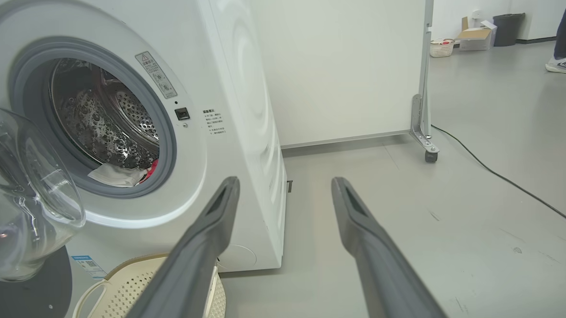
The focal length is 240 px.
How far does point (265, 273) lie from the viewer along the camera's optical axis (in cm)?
60.1

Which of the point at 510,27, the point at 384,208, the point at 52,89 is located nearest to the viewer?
the point at 52,89

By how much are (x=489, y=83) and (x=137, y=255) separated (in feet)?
6.879

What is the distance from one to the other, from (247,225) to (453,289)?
46.3cm

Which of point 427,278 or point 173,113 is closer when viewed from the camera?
point 173,113

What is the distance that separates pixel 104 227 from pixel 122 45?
40.9cm

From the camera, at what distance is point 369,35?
83.2 cm

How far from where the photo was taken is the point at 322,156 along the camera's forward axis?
1.112m

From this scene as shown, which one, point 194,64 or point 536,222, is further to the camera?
point 536,222

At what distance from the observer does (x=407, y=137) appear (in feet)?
3.640

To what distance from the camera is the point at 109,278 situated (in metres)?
0.501

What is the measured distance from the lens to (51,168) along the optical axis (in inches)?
13.60

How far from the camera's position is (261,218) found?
0.497m

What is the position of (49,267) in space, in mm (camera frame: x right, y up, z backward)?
(-357, -164, -323)

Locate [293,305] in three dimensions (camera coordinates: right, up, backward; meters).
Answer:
(0.024, -0.335, -0.508)

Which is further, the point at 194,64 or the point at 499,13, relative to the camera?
the point at 499,13

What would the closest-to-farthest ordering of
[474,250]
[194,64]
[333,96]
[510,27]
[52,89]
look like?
[194,64], [52,89], [474,250], [333,96], [510,27]

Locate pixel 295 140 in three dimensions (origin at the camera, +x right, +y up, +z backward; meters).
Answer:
(0.055, 0.079, -1.052)

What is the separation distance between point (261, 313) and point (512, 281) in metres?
0.544

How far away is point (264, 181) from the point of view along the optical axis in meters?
0.552

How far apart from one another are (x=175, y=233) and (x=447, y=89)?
5.987 ft

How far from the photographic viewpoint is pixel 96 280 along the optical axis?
66.0 cm

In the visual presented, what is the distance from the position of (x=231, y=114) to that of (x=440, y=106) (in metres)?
1.398
